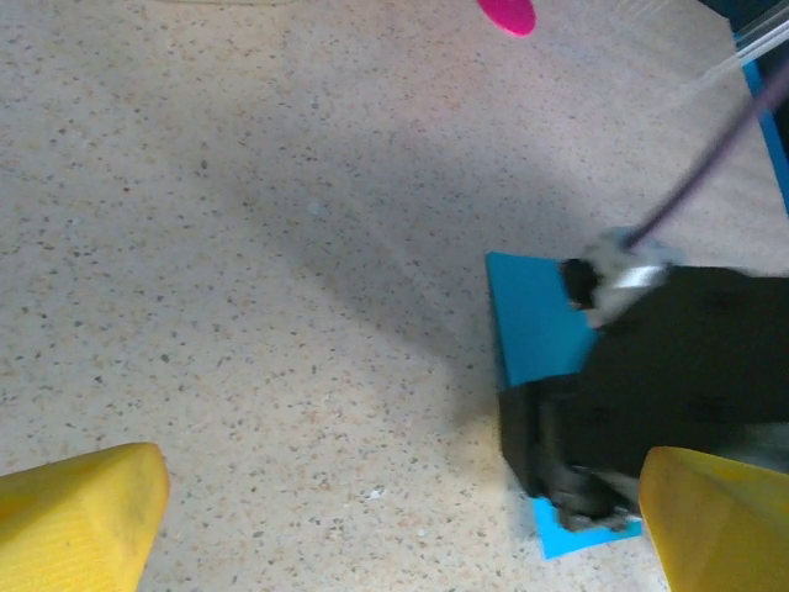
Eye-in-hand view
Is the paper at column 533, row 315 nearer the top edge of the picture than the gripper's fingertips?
yes
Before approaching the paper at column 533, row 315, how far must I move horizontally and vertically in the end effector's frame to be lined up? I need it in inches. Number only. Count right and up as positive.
(3.7, -3.8)
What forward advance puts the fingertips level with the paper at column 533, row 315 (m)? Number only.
0.235
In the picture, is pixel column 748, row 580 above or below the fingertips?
below
